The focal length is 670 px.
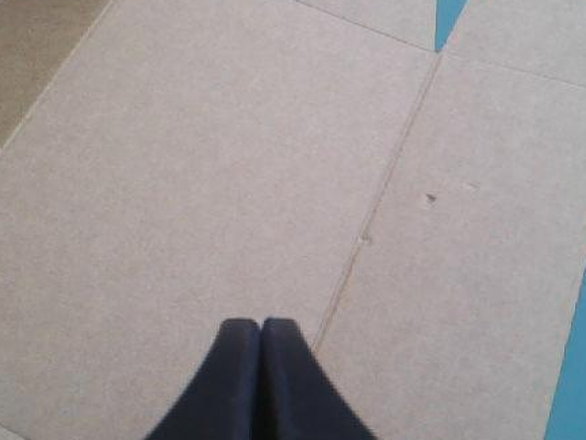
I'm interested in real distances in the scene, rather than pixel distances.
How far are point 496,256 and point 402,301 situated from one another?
1.91 inches

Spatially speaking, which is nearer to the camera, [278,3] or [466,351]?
[466,351]

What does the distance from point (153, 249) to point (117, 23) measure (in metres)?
0.136

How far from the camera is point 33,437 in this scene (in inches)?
10.34

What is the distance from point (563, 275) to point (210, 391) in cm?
24.8

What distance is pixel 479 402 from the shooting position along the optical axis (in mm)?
278

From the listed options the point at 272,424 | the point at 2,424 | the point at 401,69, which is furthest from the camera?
the point at 401,69

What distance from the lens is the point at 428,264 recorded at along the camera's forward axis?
0.987ft

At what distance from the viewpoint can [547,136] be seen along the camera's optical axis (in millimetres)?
333

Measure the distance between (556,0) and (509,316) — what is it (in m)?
0.186

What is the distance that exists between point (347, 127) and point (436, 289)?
8.9 centimetres

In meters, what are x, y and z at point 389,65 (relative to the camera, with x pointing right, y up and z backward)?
(0.050, 0.080, -0.346)

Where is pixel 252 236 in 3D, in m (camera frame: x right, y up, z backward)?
(-0.018, -0.007, -0.300)

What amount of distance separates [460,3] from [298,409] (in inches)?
13.06

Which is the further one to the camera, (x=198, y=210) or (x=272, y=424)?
(x=198, y=210)

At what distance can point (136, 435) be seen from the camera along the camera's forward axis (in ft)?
0.868

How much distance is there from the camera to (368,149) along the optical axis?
32.3 cm

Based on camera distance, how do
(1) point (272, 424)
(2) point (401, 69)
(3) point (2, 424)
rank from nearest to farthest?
1. (1) point (272, 424)
2. (3) point (2, 424)
3. (2) point (401, 69)

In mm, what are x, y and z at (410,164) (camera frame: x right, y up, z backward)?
(56, 27, -322)

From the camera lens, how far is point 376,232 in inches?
11.97

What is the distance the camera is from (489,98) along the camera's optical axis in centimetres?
34.2

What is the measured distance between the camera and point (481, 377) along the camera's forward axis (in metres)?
0.282
